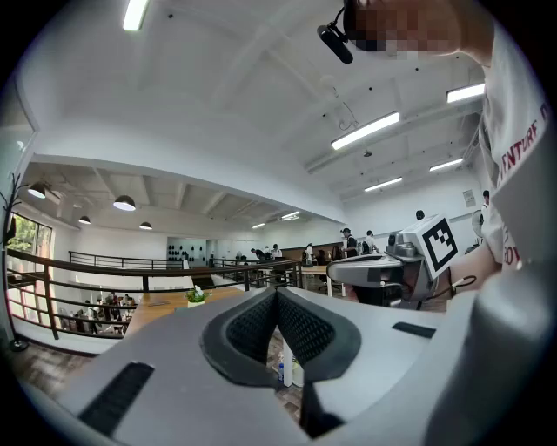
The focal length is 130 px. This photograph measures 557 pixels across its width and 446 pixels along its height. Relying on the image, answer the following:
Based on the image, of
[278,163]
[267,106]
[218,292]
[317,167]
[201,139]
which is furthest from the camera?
[317,167]

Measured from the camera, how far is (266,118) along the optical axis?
7.465 ft

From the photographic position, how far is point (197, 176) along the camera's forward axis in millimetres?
1573

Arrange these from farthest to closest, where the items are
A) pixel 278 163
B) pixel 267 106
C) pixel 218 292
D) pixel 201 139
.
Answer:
pixel 278 163
pixel 267 106
pixel 201 139
pixel 218 292

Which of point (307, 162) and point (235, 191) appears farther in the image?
point (307, 162)

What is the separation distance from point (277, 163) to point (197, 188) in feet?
11.572

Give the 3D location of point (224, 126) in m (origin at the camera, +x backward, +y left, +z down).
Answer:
(-2.052, 0.973, -1.819)

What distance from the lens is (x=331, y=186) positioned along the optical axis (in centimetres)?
469.4

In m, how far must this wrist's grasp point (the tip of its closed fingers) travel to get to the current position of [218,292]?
1.482

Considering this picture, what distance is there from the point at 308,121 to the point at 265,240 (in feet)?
20.238

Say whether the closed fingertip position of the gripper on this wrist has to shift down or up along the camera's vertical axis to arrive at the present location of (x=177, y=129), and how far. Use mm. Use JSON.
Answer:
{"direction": "up", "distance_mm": 1478}

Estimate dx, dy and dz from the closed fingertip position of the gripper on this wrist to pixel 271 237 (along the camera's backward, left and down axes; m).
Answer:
(-7.244, 0.332, 0.735)

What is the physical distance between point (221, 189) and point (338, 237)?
16.981 ft

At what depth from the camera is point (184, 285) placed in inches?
177.14

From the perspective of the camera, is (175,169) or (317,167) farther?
(317,167)

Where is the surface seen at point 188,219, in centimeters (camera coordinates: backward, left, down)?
(-601.7, 453.4, -17.9)

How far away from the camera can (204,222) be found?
6552mm

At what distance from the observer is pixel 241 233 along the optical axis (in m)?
7.094

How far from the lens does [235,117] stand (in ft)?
7.148

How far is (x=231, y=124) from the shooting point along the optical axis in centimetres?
214.2

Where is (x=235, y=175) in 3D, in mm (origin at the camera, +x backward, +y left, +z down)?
(-2011, 671, -778)

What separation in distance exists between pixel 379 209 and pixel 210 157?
5789 mm

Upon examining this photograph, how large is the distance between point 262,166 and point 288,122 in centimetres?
113.9

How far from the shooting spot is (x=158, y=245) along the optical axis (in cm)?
508.9

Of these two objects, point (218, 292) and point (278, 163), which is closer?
point (218, 292)

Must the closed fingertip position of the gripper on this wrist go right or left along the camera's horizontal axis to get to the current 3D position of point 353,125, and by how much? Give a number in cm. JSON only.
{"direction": "right", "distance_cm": 164.7}

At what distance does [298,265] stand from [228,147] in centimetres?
263.5
